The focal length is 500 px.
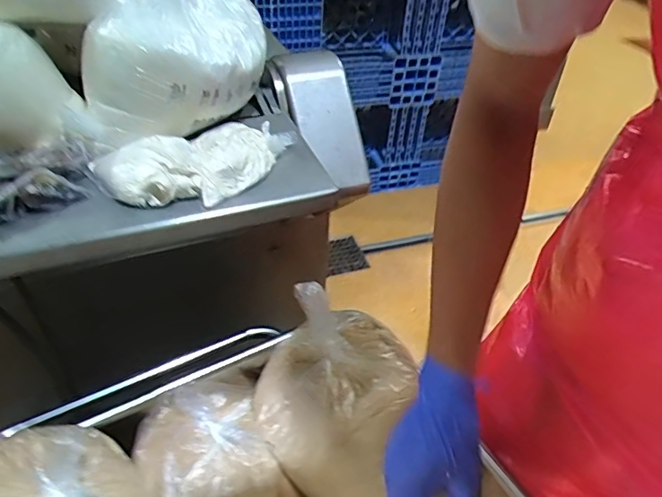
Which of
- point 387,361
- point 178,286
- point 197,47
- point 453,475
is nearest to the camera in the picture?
point 453,475

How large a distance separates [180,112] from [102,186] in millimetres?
130

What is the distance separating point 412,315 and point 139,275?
109.6cm

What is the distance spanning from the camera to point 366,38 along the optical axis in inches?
82.32

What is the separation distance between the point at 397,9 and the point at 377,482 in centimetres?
193.3

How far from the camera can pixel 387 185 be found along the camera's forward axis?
7.859ft

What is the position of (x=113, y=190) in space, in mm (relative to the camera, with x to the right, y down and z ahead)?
(-251, -67, 577)

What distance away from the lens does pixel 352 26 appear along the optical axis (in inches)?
80.12

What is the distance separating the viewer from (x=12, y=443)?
0.547 metres

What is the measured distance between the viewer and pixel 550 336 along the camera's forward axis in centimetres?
50.3

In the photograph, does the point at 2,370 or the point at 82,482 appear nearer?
the point at 82,482

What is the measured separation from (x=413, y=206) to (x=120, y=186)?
5.803ft

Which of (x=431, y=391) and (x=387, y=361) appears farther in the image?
(x=387, y=361)

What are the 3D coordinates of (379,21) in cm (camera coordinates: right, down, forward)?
(20.2, -93.7, 207.1)

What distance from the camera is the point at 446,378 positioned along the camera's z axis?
1.485ft

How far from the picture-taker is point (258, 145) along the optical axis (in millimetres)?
631

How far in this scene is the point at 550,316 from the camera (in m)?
0.492

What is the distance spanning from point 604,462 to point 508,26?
1.385 ft

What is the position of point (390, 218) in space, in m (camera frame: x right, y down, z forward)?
(0.261, -0.132, 2.190)

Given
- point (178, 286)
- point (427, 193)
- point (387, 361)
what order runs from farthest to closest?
point (427, 193) → point (178, 286) → point (387, 361)

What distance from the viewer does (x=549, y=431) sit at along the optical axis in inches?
21.75

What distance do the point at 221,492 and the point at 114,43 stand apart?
22.35 inches
